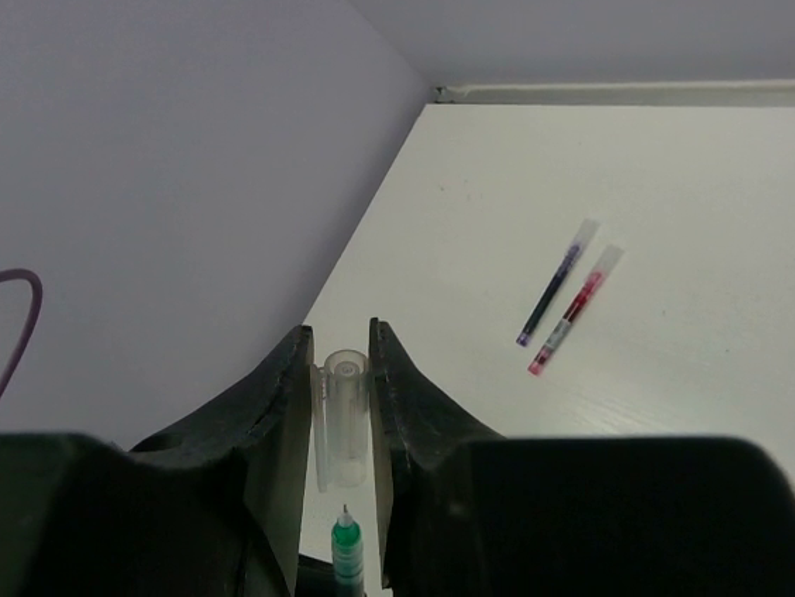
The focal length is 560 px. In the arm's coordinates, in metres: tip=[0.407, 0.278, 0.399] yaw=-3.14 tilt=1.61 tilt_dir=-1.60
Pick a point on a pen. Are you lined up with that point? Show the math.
Pen: pixel (611, 254)
Going straight down, the gripper lands at: (734, 582)
Offset right in the picture: about 0.011 m (measured in the arm's xy plane; from this camera angle, the point appears left of the landing spot)
Offset up in the picture: about 0.266 m
Picture right, in the arm's axes = (cos(yaw), sin(yaw)) = (cos(-3.14), sin(-3.14)) = (-1.000, -0.002)
Picture up, in the arm's axes = (-sin(yaw), cos(yaw)) = (0.002, -1.000)
Move = offset right * picture right + offset up * picture up = 0.011 * (-1.000, -0.002) + 0.266 * (0.002, -1.000) = (-0.010, -0.266) m
Goal = tip + move = (0.407, 0.278) + (-0.010, -0.266) = (0.397, 0.012) m
Distance to move = sqrt((-0.010)^2 + (-0.266)^2) = 0.266 m
Lined up (within 0.02 m)? 0.266 >= 0.02, so no
